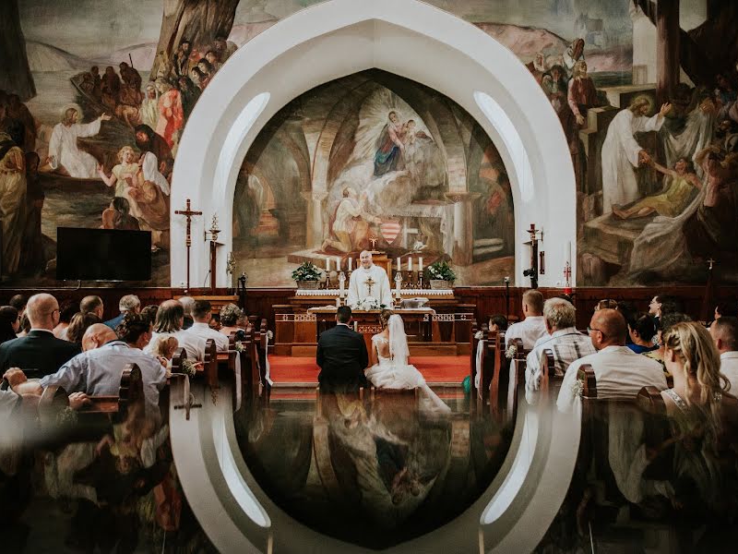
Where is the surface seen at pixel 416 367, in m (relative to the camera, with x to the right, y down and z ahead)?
(0.76, 1.44, 12.35)

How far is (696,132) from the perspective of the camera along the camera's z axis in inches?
587

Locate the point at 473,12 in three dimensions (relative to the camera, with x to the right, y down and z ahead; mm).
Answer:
(2035, -5136, 14963)

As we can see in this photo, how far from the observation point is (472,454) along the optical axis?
12.4ft

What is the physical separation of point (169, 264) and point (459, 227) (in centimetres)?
663

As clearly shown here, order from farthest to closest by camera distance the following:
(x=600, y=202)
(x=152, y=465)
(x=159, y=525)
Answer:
(x=600, y=202), (x=152, y=465), (x=159, y=525)

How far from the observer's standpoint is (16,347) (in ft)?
18.9

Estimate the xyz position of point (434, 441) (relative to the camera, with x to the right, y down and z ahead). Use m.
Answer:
(0.34, 0.86, 4.03)

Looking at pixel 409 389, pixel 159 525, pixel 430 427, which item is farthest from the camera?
pixel 409 389

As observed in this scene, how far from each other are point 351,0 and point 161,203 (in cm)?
546

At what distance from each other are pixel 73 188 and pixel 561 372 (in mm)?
11675

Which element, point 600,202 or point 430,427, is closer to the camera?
point 430,427

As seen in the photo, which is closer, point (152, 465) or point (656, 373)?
point (152, 465)

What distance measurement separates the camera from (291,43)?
598 inches

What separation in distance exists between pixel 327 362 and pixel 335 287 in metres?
9.64

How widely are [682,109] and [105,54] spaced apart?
11.2m

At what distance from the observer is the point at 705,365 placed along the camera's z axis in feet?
13.8

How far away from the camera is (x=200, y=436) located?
4.12 meters

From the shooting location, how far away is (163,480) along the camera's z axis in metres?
3.00

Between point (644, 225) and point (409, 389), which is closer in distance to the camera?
point (409, 389)

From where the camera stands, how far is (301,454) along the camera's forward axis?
12.0 feet

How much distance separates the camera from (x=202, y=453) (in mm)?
3595

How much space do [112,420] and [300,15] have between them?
1210 centimetres
